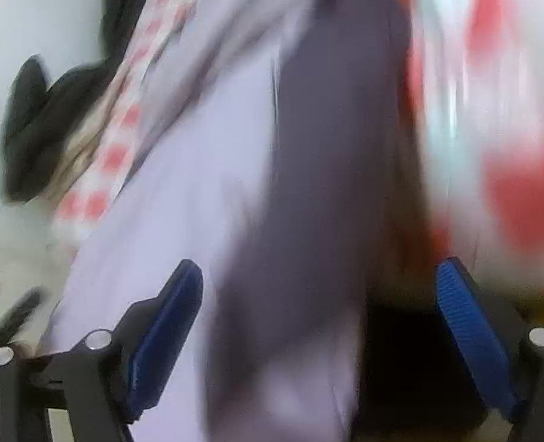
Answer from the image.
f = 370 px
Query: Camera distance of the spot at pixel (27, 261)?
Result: About 87.7 cm
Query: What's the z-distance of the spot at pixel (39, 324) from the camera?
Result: About 85.7 cm
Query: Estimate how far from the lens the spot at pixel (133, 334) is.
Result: About 8.4 cm
